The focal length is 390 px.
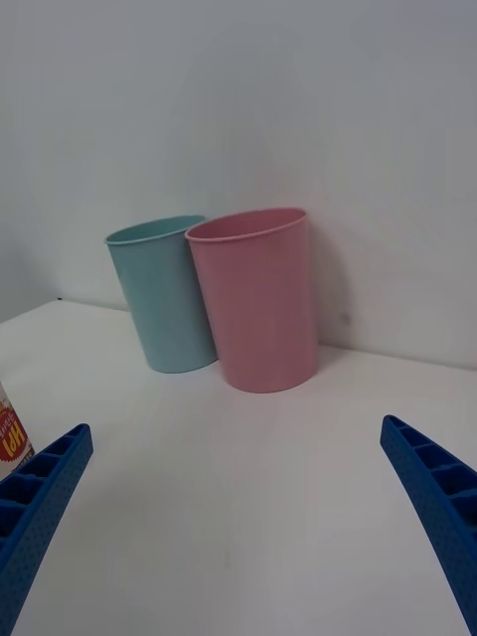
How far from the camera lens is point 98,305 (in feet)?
3.367

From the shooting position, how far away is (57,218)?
969mm

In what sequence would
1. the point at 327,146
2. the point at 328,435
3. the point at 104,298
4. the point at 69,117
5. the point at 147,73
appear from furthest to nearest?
the point at 104,298
the point at 69,117
the point at 147,73
the point at 327,146
the point at 328,435

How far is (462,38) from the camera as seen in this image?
0.379 metres

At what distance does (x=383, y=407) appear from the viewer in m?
0.469

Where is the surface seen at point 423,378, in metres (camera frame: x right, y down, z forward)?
(0.247, 0.075, 0.508)

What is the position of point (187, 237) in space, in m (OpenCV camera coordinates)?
(-0.061, -0.108, 0.504)

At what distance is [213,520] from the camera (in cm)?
36.9

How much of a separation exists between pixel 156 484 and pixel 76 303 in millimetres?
772

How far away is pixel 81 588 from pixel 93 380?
369 mm

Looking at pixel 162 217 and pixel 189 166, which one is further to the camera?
pixel 162 217

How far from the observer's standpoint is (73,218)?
3.039ft

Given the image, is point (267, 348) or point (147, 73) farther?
point (147, 73)

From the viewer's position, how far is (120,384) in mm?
631

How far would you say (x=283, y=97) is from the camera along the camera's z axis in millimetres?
509

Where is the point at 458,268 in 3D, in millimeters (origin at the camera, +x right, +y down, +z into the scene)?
(273, -64, 472)

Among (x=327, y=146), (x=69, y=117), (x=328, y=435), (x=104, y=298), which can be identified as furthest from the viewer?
(x=104, y=298)

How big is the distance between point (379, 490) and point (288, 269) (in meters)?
0.259

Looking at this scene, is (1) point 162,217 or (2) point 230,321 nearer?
(2) point 230,321

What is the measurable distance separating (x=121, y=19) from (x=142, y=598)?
0.766m

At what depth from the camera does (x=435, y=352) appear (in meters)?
0.533

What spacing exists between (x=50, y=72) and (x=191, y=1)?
0.382 m
